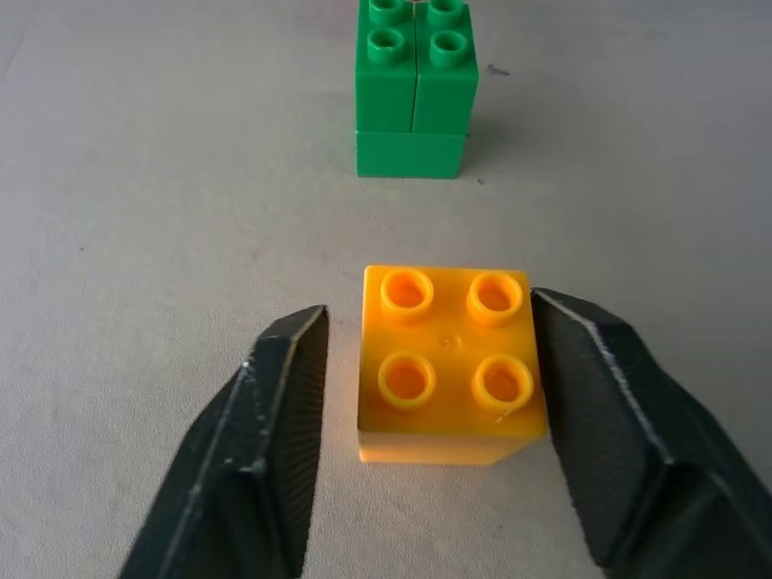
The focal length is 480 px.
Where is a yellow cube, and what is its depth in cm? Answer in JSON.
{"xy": [450, 363], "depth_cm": 8.6}
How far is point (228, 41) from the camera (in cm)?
17.0
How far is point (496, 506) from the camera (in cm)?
10.0
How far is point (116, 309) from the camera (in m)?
0.12
